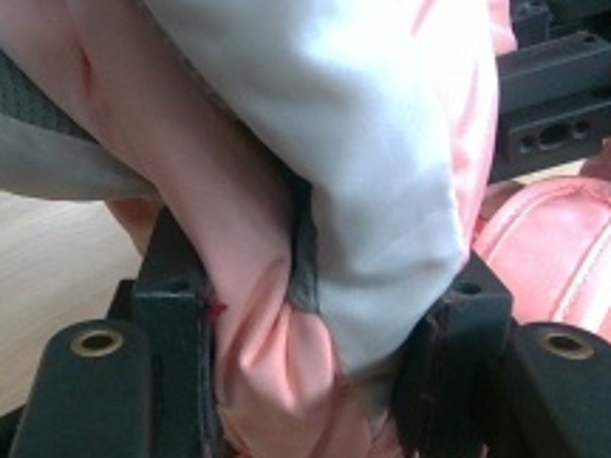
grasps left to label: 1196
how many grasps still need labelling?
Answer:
1196 grasps
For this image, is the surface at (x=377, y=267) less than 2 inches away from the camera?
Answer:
no
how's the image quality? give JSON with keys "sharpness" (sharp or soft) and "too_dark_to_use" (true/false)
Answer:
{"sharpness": "soft", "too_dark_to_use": false}
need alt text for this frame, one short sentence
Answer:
Close-up wrist-camera view of black gripper jaws around folded pink and light grey cloth.
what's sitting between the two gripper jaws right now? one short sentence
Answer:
A bunched-up piece of pink and pale grey fabric is between the jaws.
